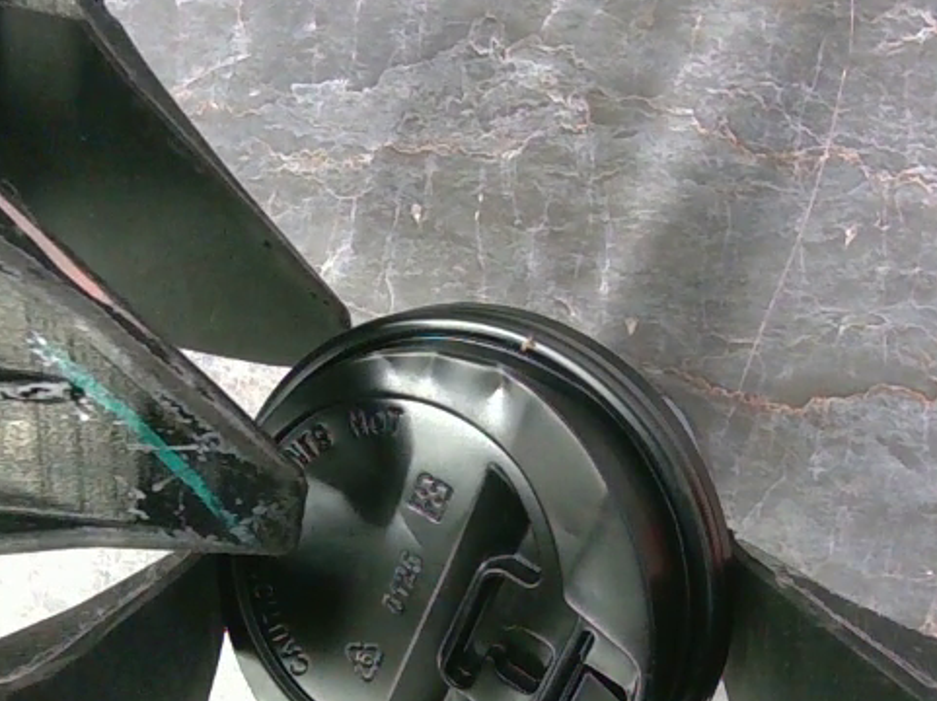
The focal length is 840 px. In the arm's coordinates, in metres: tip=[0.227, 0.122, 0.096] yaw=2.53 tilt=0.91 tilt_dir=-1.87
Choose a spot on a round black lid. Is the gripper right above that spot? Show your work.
Round black lid: pixel (482, 627)
Where the gripper would land: (466, 558)
Gap right in the picture ≈ 0.011 m
Gap up in the picture ≈ -0.007 m
Picture right, in the arm's axes = (cos(yaw), sin(yaw)) = (cos(2.53), sin(2.53)) = (-0.819, 0.574)
Picture up, in the arm's axes = (-sin(yaw), cos(yaw)) = (-0.574, -0.819)
Move = gap right · picture right + gap up · picture up = 0.011 · (-0.819, 0.574) + (-0.007) · (-0.574, -0.819) = (-0.005, 0.012) m
Target = tip + move = (0.227, 0.122) + (-0.005, 0.012) = (0.222, 0.134) m
Length of the move = √((-0.005)² + 0.012²) = 0.013 m
Lined up (within 0.02 m)? 0.013 < 0.02, so yes
